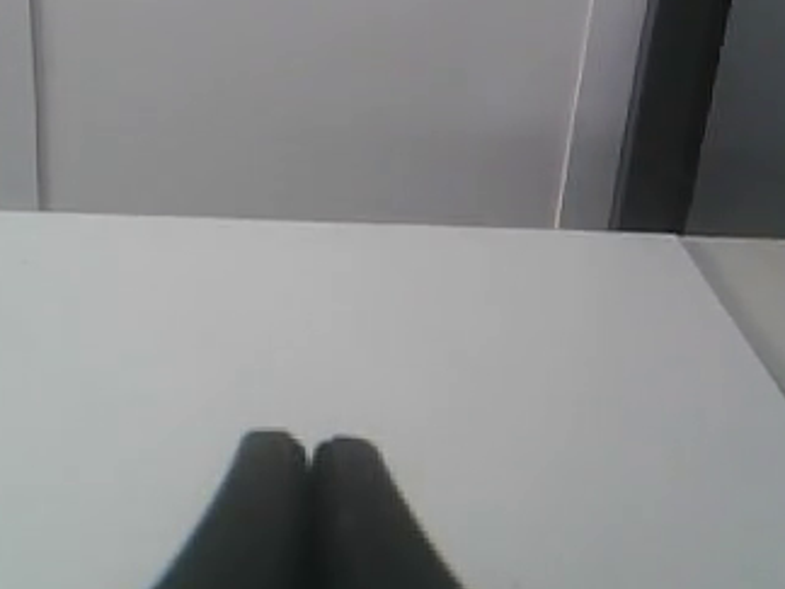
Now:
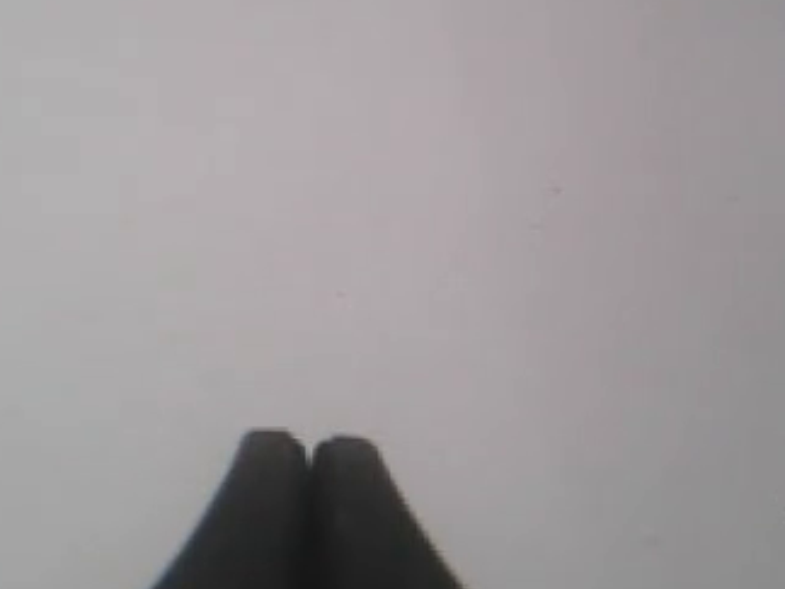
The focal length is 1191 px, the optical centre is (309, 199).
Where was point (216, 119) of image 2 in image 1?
hidden
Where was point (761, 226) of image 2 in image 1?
out of view
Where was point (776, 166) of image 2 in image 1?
[714, 558]
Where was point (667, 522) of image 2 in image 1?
out of view
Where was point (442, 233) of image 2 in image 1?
out of view
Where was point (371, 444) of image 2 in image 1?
on the gripper
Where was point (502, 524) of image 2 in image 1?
out of view
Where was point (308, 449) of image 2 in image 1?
on the gripper
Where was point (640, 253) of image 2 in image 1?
out of view
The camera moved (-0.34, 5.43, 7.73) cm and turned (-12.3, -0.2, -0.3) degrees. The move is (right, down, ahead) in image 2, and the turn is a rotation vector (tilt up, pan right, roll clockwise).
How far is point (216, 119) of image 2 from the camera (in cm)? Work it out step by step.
Same point in image 1: hidden, so can't triangulate
Depth by eye ≈ 47.4 cm
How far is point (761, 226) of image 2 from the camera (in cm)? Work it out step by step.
Same point in image 1: out of view, so can't triangulate
Depth by eye ≈ 42.7 cm
